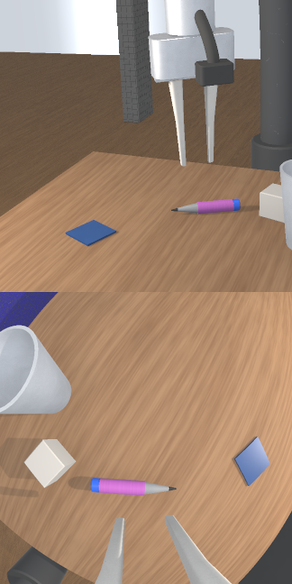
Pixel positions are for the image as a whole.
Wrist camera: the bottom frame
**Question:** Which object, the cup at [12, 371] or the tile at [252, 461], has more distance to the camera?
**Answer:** The tile

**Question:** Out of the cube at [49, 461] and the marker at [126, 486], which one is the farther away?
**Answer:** The marker

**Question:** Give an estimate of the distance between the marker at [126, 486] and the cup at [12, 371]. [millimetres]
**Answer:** Around 168 millimetres

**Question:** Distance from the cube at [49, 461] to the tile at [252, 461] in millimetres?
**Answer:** Around 237 millimetres

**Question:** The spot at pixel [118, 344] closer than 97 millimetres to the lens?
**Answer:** Nope

